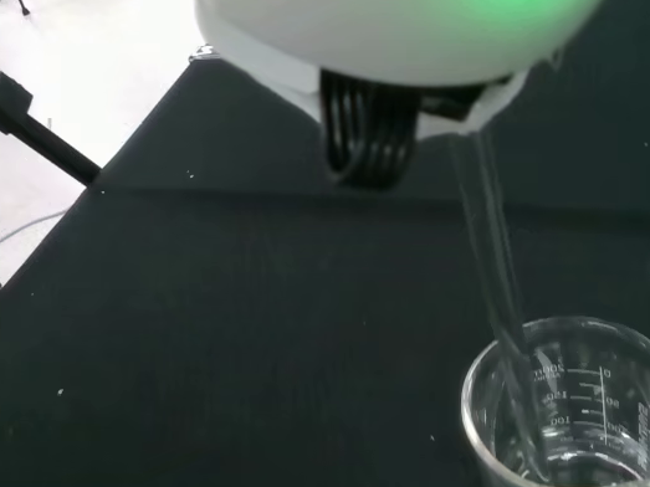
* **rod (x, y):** 492,251
